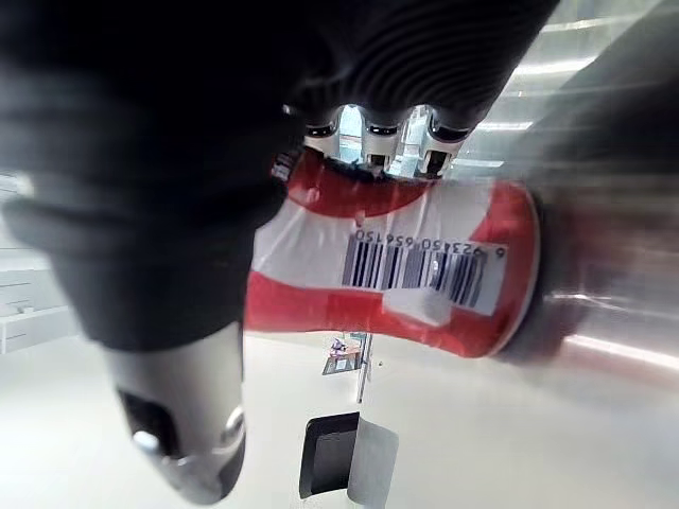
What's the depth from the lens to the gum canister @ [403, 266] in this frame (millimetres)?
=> 113 millimeters
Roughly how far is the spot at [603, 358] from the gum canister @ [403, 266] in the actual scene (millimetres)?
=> 61 millimeters
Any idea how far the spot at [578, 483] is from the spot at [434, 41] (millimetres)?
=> 114 millimeters
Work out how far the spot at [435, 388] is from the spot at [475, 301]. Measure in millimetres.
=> 82 millimeters
